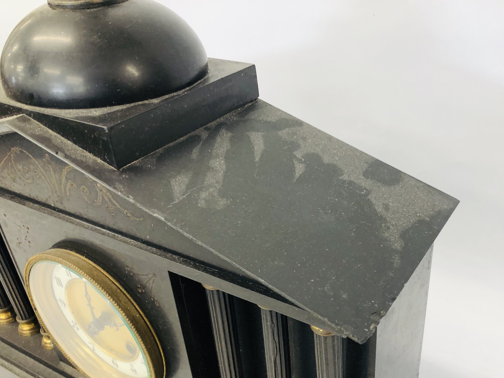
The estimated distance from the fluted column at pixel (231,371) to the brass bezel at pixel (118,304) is 9 cm.
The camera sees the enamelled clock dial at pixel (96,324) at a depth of 58 cm.
